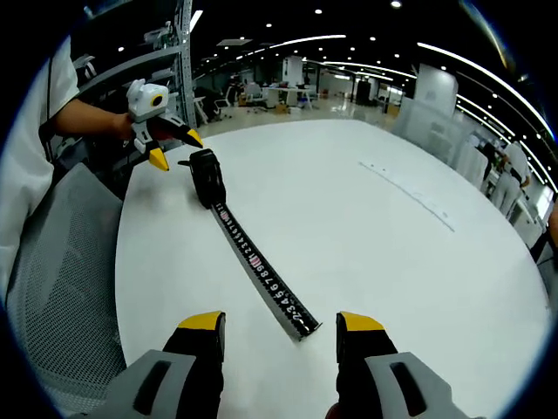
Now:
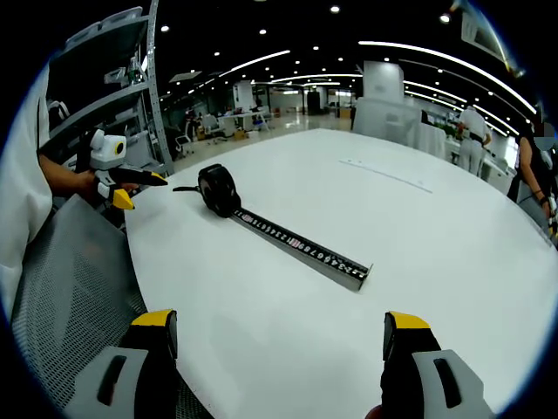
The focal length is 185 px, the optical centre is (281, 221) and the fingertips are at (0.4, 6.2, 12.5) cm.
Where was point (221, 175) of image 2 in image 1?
[211, 162]
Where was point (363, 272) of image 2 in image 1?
[312, 325]
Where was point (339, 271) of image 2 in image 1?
[284, 315]
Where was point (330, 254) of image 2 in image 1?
[284, 289]
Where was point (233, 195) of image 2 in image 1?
[219, 185]
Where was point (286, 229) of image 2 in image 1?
[252, 242]
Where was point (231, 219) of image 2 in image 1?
[211, 212]
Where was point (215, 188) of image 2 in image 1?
[199, 177]
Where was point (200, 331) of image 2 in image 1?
[144, 320]
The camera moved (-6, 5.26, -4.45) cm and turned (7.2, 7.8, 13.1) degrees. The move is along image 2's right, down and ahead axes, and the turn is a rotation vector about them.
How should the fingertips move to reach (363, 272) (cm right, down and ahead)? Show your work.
Match in image 1: (312, 325)
Lens distortion: too large to triangulate
Depth by eye ≈ 18.7 cm
Right of the camera ≈ 9.1 cm
Down from the camera ≈ 5.7 cm
From the fingertips = (right, down, depth) - fingertips = (9.1, 5.7, 18.7) - (0.4, 6.2, 12.5) = (8.7, -0.5, 6.2) cm
Between the fingers? no
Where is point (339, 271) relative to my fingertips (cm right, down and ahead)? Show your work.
Match in image 1: (284, 315)
Lens distortion: small
Corrected for the turn = (284, 315) rotated by (-7.2, -7.8, -13.1) degrees = (284, 346)
Disparity in y = 346 - 271 = 75 px
Pixels from centre = 346 - 221 = 125 px
Depth = (focal length · move down - pixels from centre · move ahead) / disparity = (185 · 5.26 - 125 · (-4.45)) / 75 = (973.1 - (-556.25)) / 75 = 1529.35 / 75 = 20.4 cm
Right of the camera ≈ 6.8 cm
Down from the camera ≈ 6.0 cm
From the fingertips = (right, down, depth) - fingertips = (6.8, 6.0, 20.4) - (0.4, 6.2, 12.5) = (6.4, -0.2, 7.9) cm
Between the fingers? no
